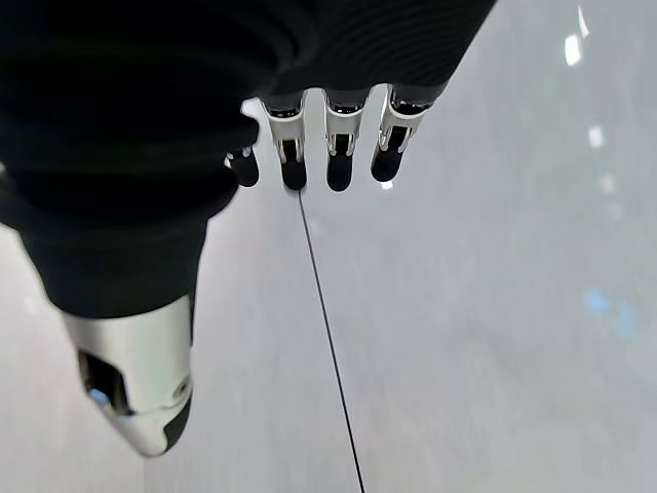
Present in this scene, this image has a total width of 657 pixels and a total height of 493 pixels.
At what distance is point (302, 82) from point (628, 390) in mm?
527

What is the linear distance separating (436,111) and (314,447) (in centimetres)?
71.9

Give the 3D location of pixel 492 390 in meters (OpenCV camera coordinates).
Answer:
(0.268, 0.194, 0.485)

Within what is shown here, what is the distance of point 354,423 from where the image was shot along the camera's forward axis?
621 millimetres

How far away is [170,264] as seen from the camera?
0.064m

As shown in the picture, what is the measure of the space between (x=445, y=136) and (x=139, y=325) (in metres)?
0.666

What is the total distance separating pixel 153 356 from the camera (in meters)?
0.086

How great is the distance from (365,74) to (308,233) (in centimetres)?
72.5

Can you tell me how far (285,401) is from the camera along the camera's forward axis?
734 mm

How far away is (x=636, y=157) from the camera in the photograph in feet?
1.413

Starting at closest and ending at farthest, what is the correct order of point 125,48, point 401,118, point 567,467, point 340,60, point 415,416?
point 125,48 → point 340,60 → point 401,118 → point 567,467 → point 415,416

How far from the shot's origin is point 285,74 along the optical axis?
79 mm

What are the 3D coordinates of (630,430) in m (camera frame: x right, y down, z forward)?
(0.377, 0.201, 0.377)

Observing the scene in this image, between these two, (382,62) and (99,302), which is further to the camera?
(382,62)

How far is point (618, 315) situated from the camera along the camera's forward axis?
1.338 feet

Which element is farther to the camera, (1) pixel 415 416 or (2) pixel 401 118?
(1) pixel 415 416

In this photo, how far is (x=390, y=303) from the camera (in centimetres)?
62.1

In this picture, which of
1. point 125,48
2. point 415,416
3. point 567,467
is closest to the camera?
point 125,48

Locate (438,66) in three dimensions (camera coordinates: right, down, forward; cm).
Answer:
(3.4, -5.2, 8.7)

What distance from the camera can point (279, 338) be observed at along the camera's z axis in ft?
2.575

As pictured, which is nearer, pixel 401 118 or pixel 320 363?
pixel 401 118

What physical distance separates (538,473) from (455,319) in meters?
0.225

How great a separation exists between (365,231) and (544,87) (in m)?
0.380
